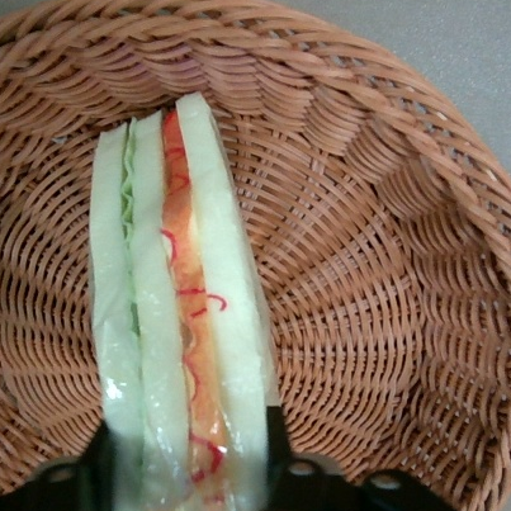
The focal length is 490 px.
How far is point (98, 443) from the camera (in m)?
0.133
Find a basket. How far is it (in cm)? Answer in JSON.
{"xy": [398, 249], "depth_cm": 21.5}
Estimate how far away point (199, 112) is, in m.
0.171
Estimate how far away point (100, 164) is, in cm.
17.4
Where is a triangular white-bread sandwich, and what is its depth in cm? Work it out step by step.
Pixel: (181, 322)
Endpoints: (95, 342), (268, 324)
Apparent size = √((268 − 95)² + (342 − 324)²) = 174 px
Real size ≈ 5.1 cm
Distance = focal length × real size ÷ apparent size = 490 × 5.1 ÷ 174 = 14.4 cm
